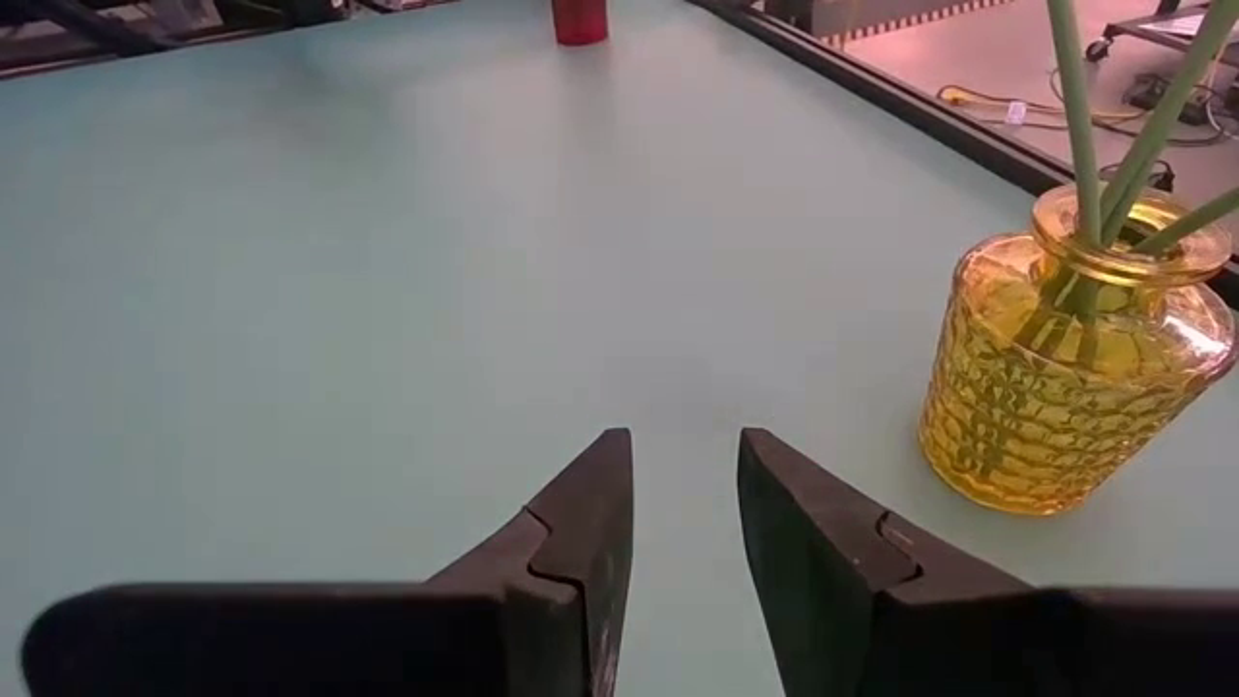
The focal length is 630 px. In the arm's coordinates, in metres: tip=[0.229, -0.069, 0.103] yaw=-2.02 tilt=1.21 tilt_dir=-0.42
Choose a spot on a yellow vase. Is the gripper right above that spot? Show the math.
Yellow vase: pixel (1071, 378)
Spot straight below the gripper: below the picture
Gap right in the picture ≈ 0.108 m
Gap up in the picture ≈ 0.053 m
Picture right, in the arm's axes = (cos(yaw), sin(yaw)) = (cos(-2.02), sin(-2.02)) = (-0.434, -0.901)
Picture up, in the arm's axes = (-sin(yaw), cos(yaw)) = (0.901, -0.434)
Move = gap right · picture right + gap up · picture up = 0.108 · (-0.434, -0.901) + 0.053 · (0.901, -0.434) = (0.001, -0.120) m
Target = tip + move = (0.229, -0.069) + (0.001, -0.120) = (0.230, -0.189) m
Length of the move = √(0.001² + (-0.120)²) = 0.120 m
Lined up (within 0.02 m)? 0.120 ≥ 0.02, so no
